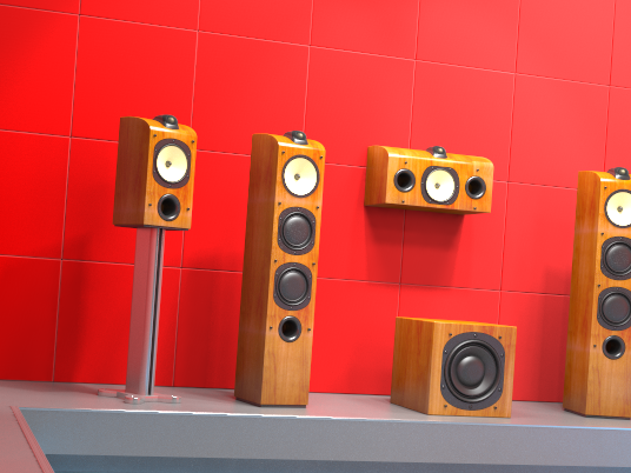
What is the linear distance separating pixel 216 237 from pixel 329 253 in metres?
0.52

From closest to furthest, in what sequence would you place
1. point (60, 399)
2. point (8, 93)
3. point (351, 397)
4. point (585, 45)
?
point (60, 399)
point (8, 93)
point (351, 397)
point (585, 45)

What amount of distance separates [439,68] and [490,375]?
1446 mm

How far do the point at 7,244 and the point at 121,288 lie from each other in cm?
50

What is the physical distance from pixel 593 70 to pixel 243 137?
1751 mm

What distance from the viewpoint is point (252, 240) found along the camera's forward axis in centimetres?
403

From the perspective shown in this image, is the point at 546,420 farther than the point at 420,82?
No

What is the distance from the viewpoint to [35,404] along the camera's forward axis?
136 inches

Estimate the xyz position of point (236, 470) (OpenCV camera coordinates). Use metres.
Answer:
(-0.29, 0.86, 3.80)

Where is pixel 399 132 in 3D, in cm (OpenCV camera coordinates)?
(37, -46, 470)

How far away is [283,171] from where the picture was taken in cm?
391

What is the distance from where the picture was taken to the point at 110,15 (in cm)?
426

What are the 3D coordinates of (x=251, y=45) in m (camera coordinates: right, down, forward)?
(-0.28, -0.81, 4.47)

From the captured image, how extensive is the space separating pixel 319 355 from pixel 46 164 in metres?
1.43

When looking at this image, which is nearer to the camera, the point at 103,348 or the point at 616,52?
the point at 103,348

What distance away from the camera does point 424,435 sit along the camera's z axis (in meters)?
3.84

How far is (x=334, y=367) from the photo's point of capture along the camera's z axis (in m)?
4.57

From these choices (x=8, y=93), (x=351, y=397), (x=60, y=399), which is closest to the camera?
(x=60, y=399)

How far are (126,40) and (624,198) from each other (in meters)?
2.17

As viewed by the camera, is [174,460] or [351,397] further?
[351,397]

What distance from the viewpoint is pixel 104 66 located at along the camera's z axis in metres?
4.24

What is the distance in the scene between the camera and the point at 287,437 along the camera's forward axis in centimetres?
366

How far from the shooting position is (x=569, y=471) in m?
4.28
